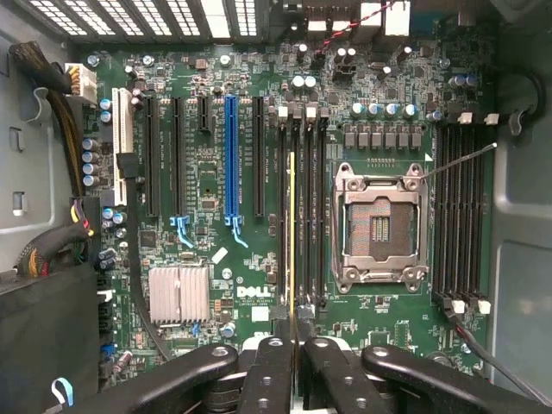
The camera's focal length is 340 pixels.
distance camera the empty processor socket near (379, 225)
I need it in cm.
26.8
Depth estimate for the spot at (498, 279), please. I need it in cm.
26.7
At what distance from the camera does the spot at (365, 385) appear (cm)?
8.2
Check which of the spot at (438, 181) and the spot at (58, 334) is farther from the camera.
spot at (438, 181)
